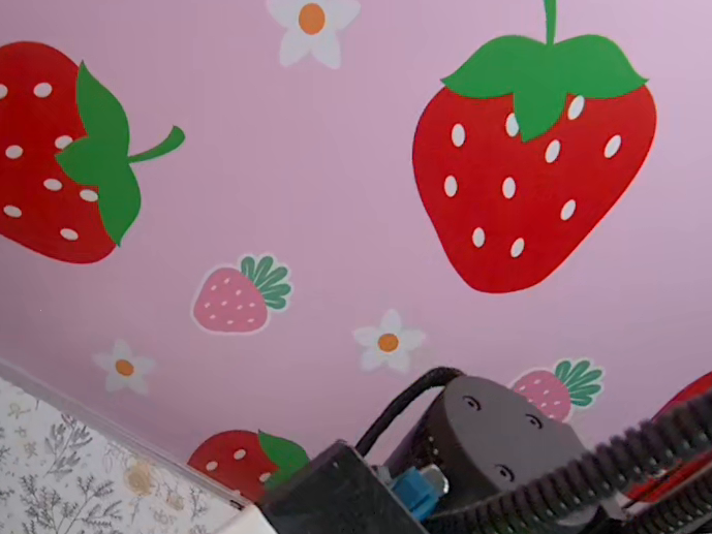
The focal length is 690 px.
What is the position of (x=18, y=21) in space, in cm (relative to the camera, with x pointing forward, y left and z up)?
(51.8, 25.4, 16.8)

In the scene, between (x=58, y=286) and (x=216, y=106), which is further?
(x=58, y=286)

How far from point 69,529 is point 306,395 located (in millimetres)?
246

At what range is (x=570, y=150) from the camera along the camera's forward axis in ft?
1.85

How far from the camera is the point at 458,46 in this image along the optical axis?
0.53 metres

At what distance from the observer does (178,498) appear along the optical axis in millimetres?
601

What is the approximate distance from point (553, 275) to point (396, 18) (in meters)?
0.23

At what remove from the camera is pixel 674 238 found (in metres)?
0.59

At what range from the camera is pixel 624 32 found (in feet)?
1.74

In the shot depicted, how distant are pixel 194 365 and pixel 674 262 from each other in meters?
0.42

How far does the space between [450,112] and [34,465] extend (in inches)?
16.46

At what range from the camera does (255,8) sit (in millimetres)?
518

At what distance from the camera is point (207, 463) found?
0.69 meters

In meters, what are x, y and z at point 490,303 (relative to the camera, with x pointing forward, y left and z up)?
(0.617, -0.110, -0.034)

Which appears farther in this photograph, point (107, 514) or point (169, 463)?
point (169, 463)

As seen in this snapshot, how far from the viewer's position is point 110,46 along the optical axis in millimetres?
527

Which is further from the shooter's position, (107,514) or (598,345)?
(598,345)

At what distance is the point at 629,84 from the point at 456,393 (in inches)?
15.31

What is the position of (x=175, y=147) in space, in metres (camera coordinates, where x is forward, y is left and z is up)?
(0.557, 0.148, 0.086)

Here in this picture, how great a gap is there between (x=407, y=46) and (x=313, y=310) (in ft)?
0.69

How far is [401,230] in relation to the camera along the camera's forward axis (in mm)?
588
